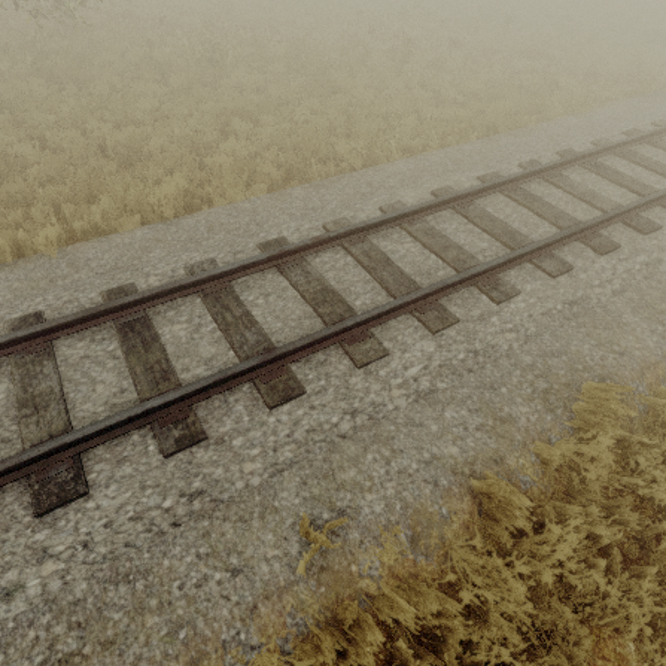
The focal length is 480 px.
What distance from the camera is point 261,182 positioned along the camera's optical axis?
879 cm

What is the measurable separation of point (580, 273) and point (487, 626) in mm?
4653

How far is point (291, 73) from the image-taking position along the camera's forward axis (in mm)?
12740

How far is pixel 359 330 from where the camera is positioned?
5.60 metres

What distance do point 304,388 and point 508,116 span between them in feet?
31.6

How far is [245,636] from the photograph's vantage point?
382 centimetres

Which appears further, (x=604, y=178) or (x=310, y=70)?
(x=310, y=70)

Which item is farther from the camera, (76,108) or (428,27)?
(428,27)

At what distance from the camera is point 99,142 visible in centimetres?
932

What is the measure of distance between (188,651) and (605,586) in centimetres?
339

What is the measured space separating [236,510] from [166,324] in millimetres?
2324

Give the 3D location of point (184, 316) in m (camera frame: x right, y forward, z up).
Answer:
(-1.79, 5.62, 0.21)

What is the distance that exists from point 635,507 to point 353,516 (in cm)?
306

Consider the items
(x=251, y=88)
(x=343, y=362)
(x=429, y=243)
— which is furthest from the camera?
(x=251, y=88)

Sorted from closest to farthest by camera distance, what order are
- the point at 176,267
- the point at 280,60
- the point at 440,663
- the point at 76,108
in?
the point at 440,663
the point at 176,267
the point at 76,108
the point at 280,60

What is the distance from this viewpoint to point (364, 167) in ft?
31.2

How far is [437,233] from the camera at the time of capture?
7.10 metres

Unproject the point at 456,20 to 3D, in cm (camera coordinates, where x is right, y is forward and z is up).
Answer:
(452, 1675, 1150)

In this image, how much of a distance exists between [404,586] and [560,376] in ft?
9.66

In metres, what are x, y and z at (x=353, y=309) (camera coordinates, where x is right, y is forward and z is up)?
(0.24, 5.87, 0.32)

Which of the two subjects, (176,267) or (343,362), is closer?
(343,362)

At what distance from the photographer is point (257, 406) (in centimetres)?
488

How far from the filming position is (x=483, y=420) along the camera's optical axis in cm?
519
